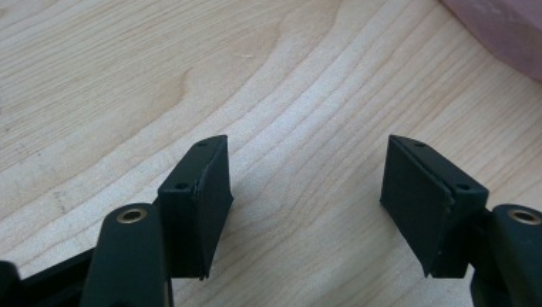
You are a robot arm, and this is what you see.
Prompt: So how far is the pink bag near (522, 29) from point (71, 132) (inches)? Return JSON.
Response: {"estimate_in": 8.1}

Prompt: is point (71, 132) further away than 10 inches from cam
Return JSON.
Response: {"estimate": false}

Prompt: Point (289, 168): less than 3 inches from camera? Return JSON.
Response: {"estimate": false}

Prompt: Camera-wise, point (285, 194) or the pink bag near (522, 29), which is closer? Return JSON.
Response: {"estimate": "point (285, 194)"}

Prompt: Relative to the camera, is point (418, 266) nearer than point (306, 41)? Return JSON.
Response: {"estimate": true}

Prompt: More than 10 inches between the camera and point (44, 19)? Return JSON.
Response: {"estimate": false}

